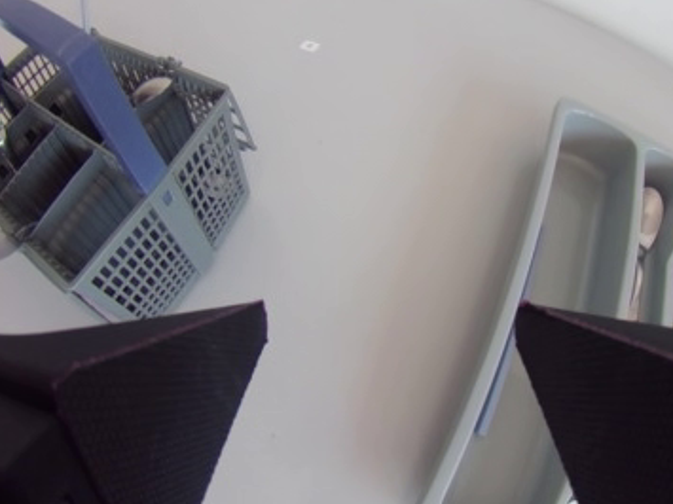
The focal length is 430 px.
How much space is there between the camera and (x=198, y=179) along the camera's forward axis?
0.811 feet

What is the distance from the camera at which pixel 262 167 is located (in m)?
0.359

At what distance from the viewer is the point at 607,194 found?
333mm

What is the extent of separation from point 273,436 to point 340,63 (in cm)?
35.0

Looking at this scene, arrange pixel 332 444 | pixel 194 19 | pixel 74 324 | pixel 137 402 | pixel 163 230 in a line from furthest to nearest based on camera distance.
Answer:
pixel 194 19, pixel 74 324, pixel 332 444, pixel 163 230, pixel 137 402

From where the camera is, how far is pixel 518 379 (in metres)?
0.284

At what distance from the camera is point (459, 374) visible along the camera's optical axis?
0.287m

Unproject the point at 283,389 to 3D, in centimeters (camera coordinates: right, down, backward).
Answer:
(-3.8, 9.4, -28.5)

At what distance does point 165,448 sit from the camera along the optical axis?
67mm

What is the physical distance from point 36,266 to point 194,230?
10.4 centimetres

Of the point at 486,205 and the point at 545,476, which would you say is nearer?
the point at 545,476

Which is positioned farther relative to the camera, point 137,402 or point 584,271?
point 584,271

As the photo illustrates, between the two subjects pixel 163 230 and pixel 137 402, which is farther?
pixel 163 230

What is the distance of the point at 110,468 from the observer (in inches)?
2.07

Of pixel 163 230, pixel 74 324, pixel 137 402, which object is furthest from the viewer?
pixel 74 324

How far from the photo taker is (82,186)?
0.749 feet

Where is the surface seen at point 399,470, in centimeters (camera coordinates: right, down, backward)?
(3.7, 14.8, -26.1)

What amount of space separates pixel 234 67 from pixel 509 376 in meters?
0.384

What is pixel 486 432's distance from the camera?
10.60 inches

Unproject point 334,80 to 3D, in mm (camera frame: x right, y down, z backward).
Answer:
(-5, -168, -402)

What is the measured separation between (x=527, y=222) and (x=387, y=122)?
16.6cm

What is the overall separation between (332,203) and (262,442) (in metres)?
0.190

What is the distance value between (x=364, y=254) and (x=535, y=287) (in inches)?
5.38
